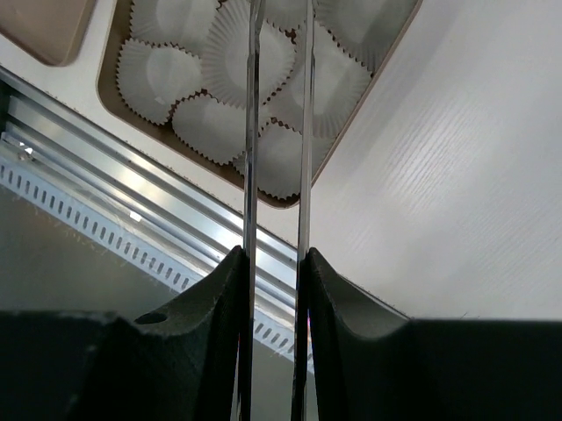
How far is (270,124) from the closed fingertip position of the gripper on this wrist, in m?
0.157

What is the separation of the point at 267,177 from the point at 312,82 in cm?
8.4

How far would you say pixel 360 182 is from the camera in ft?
1.002

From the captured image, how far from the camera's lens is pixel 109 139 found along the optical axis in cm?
34.5

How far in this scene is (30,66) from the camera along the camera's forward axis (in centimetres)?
33.2

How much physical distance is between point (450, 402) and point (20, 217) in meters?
0.499

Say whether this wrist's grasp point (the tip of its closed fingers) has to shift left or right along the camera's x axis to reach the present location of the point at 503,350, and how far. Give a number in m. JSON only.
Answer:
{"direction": "right", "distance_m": 0.023}

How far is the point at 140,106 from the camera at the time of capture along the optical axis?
0.292 m

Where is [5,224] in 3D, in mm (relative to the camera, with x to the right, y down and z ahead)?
(-338, 18, 415)

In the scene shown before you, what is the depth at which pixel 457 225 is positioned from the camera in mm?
302

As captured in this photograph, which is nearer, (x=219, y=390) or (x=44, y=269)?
(x=219, y=390)

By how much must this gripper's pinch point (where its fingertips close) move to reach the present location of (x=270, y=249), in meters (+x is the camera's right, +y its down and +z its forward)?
(-0.010, 0.022, 0.203)

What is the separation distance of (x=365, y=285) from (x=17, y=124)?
15.85 inches

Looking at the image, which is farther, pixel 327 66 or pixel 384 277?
pixel 384 277

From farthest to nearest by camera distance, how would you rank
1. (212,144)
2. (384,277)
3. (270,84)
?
(384,277) > (212,144) > (270,84)

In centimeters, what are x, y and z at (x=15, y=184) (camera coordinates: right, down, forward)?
(-30.6, -2.9, 39.0)

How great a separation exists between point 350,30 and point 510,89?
0.126 meters

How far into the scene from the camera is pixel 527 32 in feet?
0.779

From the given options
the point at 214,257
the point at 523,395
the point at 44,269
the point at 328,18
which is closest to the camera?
the point at 523,395

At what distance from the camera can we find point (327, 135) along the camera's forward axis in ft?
0.890

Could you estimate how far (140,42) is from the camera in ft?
0.872

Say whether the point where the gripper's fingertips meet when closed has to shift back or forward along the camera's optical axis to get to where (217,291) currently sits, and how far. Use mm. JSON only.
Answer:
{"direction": "back", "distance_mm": 57}

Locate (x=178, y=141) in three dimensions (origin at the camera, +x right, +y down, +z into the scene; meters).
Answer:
(-0.088, -0.058, 0.291)

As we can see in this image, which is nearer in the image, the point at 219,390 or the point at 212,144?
the point at 219,390

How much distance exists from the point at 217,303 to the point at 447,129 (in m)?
0.255

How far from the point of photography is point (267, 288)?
37.1cm

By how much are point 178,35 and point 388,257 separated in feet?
0.887
